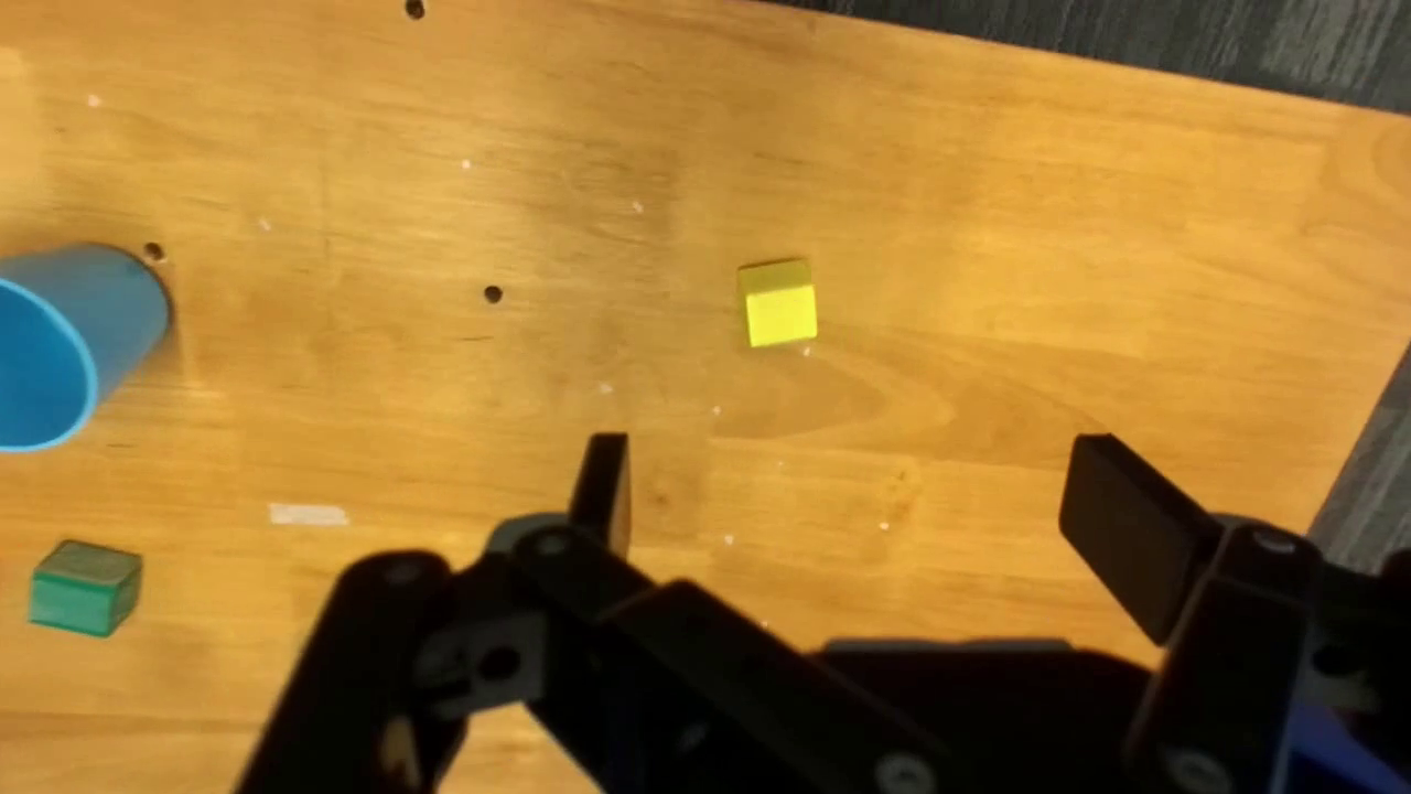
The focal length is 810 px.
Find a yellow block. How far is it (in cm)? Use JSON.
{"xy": [779, 307], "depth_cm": 39.2}
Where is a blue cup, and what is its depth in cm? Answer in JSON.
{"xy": [121, 304], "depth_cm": 34.5}
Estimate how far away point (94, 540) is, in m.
0.43
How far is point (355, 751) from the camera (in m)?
0.08
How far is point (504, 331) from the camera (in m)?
0.41
